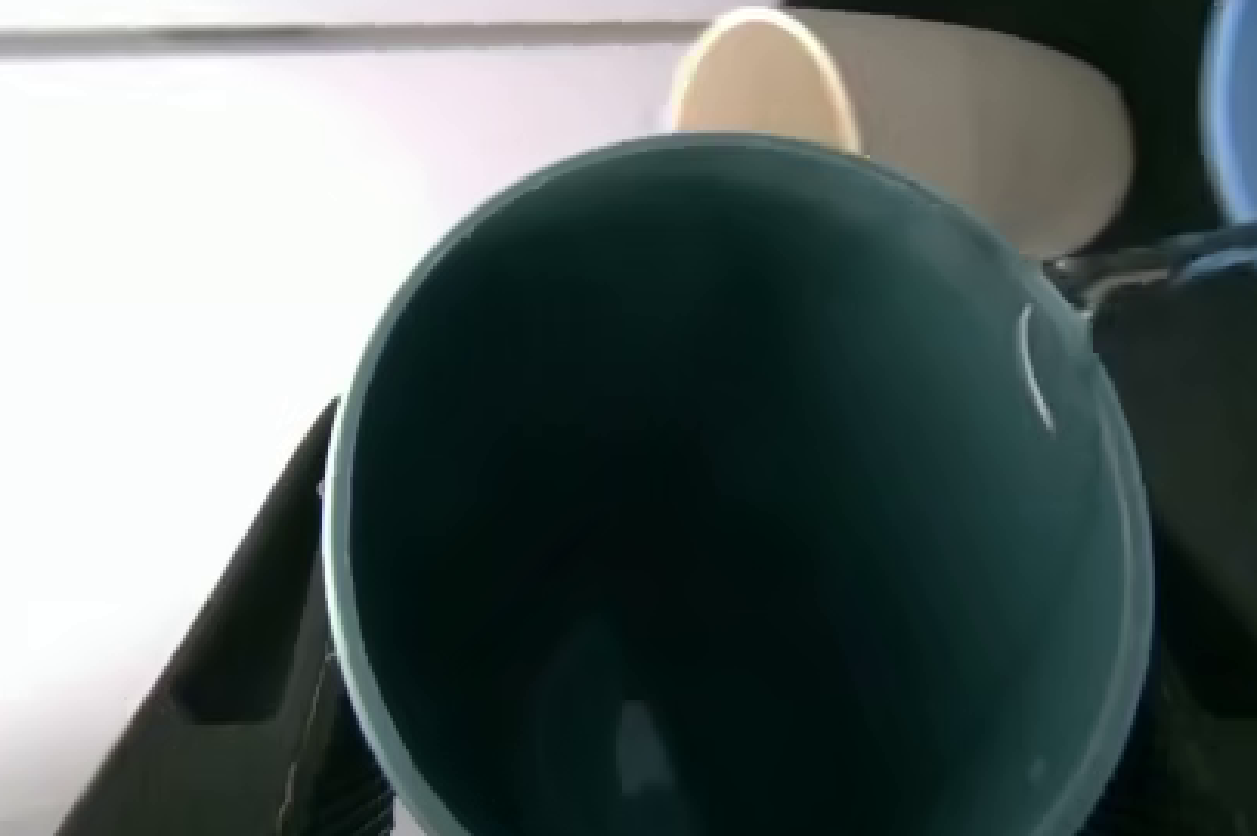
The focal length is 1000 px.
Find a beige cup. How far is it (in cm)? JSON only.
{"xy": [976, 109], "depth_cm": 22.2}
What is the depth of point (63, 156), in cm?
32.5
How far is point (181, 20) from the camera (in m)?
0.312
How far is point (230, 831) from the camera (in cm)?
7.1
